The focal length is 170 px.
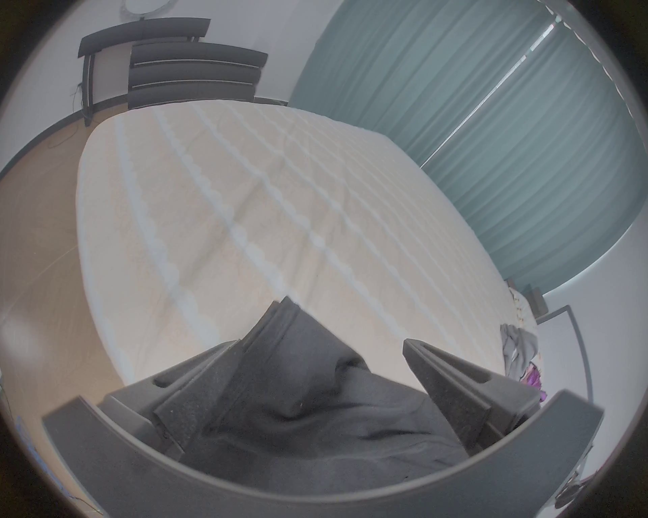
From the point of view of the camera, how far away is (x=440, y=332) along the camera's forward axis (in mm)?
254

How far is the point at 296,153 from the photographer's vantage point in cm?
31.0

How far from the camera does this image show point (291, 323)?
14.8 centimetres

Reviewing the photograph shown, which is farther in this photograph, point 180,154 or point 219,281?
point 180,154

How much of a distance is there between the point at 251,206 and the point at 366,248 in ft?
0.556

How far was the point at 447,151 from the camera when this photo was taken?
1064 millimetres

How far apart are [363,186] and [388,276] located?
8.62 inches

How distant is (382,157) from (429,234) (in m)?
0.398

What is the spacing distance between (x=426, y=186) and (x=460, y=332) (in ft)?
2.470

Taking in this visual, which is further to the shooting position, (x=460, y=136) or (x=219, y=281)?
(x=460, y=136)

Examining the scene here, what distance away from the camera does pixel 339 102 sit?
4.567 ft

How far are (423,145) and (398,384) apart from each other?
1645 millimetres

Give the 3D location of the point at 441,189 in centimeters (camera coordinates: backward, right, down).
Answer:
(-123.0, 98.6, -59.0)

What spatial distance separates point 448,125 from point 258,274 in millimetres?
1687

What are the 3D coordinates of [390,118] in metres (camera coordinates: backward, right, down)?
(-1.205, 0.587, -1.225)

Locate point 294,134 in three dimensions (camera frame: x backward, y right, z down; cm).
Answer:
(-35.3, -6.8, -29.2)

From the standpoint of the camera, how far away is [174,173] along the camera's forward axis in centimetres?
16.0

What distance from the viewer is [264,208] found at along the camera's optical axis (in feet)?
0.668

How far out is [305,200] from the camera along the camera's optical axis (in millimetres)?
249

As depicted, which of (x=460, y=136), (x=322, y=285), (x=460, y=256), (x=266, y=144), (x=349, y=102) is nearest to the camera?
(x=322, y=285)

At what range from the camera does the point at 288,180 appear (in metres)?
0.253

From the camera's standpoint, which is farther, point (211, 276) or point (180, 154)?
point (180, 154)

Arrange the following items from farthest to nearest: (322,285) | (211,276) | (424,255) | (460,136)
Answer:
(460,136), (424,255), (322,285), (211,276)
